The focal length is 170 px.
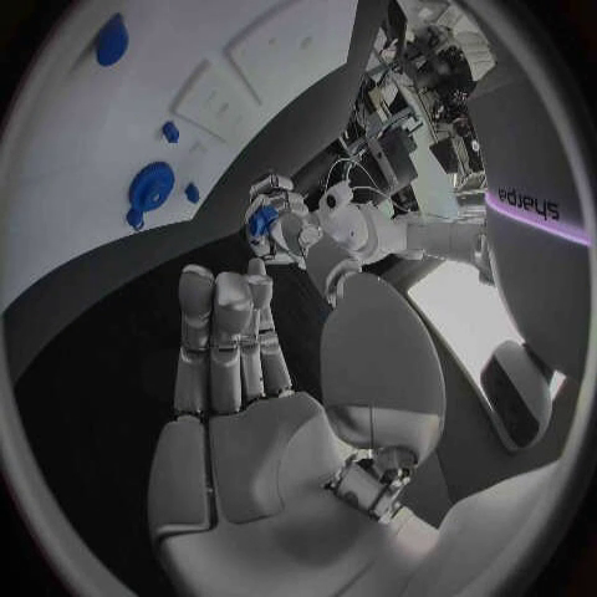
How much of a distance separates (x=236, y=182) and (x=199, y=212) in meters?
0.107

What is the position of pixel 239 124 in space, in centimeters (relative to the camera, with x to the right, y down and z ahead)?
(-7.7, -19.6, 18.2)

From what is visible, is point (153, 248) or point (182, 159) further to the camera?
point (153, 248)

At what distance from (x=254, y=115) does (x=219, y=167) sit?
0.098 meters

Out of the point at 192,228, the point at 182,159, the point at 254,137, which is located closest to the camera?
the point at 182,159

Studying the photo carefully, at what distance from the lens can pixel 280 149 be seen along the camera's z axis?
0.368m

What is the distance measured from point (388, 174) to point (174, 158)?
4.381ft

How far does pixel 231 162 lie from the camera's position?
0.853 ft

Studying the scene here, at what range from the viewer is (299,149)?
0.450 m

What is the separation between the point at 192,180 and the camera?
214mm

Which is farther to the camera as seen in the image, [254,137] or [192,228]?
[192,228]

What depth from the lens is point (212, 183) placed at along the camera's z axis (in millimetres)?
269

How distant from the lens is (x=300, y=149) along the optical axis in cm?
45.7

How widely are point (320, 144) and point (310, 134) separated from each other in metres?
0.167

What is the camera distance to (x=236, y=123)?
0.577 ft

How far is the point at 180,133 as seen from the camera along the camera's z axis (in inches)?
4.94

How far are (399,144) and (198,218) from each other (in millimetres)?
1558

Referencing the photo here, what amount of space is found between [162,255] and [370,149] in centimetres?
141.7

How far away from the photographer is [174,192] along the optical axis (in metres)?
0.198

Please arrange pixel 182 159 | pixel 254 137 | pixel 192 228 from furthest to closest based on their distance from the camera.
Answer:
pixel 192 228 > pixel 254 137 > pixel 182 159

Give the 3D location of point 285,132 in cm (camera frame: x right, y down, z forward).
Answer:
(-1.8, -29.2, 30.2)

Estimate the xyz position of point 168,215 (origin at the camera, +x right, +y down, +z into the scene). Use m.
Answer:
(-0.217, -0.113, 0.229)
